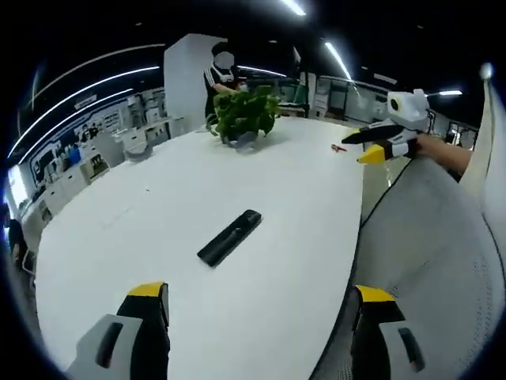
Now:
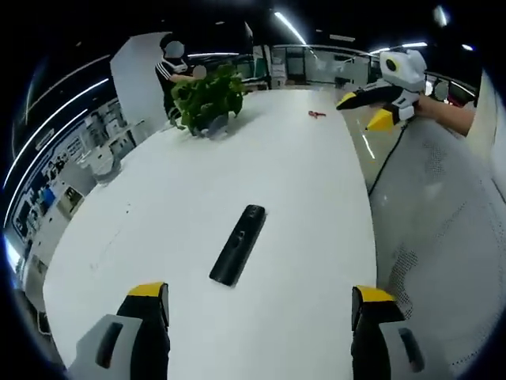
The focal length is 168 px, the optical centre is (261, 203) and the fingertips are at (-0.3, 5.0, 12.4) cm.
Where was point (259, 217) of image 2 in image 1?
[255, 221]
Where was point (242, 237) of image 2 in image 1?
[235, 233]
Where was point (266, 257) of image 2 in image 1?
[249, 253]
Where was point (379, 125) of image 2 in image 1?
[372, 159]
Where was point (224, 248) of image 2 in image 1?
[216, 237]
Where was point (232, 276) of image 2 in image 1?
[216, 259]
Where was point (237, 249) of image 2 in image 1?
[226, 241]
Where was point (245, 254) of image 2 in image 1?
[232, 245]
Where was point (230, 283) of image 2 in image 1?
[213, 264]
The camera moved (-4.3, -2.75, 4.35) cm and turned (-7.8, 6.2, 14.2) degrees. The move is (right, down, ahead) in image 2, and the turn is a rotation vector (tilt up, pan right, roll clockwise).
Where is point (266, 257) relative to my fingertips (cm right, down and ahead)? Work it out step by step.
In image 1: (249, 253)
Lens distortion: small
Corrected for the turn = (249, 253) rotated by (7.8, -6.2, -14.2) degrees = (241, 233)
Disparity in x = 241 − 266 = -25 px
Pixels from centre = 241 − 261 = -20 px
Depth = (focal length × move right − pixels from centre × move ahead) ÷ disparity = (168 × (-4.3) − (-20) × 4.35) ÷ (-25) = (-722.4 − (-87)) ÷ (-25) = -635.4 ÷ (-25) = 25.4 cm
Right of the camera ≈ 0.7 cm
Down from the camera ≈ 8.4 cm
Offset = (right, down, depth) − fingertips = (0.7, 8.4, 25.4) − (-0.3, 5.0, 12.4) = (1.0, 3.4, 13.0) cm
If I closed now, would that point be between the fingertips? no
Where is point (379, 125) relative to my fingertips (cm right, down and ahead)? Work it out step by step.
In image 1: (372, 159)
Lens distortion: too large to triangulate
Depth by eye ≈ 17.3 cm
Right of the camera ≈ 16.7 cm
Down from the camera ≈ -11.1 cm
Offset = (right, down, depth) − fingertips = (16.7, -11.1, 17.3) − (-0.3, 5.0, 12.4) = (17.0, -16.1, 4.9) cm
If I closed now, would that point be between the fingertips? no
